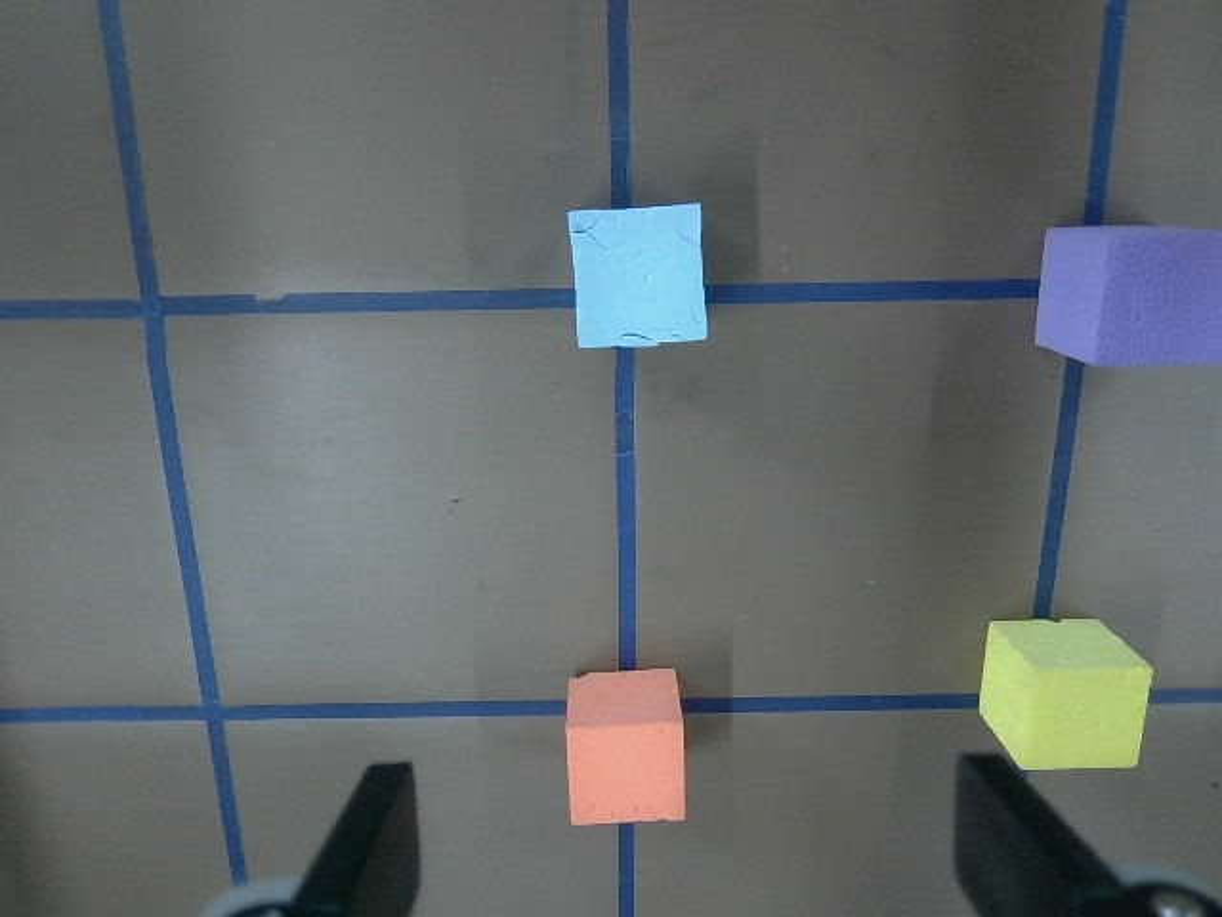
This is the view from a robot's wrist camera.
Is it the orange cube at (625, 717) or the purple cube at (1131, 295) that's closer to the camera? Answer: The purple cube.
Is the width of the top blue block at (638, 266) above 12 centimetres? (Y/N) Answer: N.
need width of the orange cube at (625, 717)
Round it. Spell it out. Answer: Six centimetres.
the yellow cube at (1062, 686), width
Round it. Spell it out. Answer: Nine centimetres.
